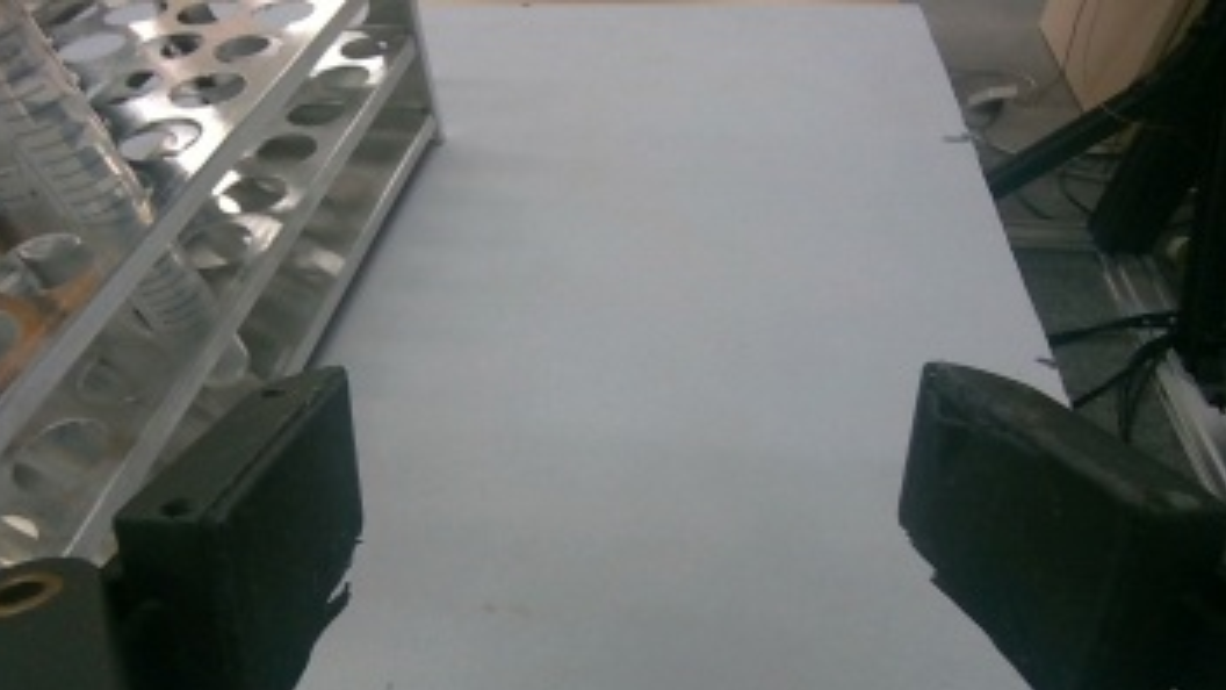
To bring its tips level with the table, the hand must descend 6.8 centimeters.
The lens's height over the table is 15.9 centimeters.
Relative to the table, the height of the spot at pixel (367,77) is 4.3 centimeters.
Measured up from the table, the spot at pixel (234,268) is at 4.4 centimeters.
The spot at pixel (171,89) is 7.4 centimeters above the table.
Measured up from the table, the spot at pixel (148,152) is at 7.4 centimeters.
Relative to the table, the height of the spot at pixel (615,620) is 0.0 centimeters.
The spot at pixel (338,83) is 4.3 centimeters above the table.
